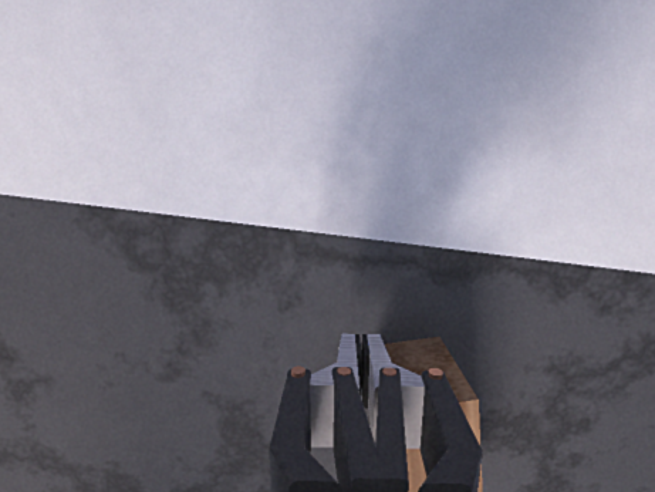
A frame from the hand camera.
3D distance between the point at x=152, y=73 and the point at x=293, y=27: 61 millimeters
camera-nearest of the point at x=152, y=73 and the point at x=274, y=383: the point at x=152, y=73
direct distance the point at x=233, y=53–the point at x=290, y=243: 83 millimeters
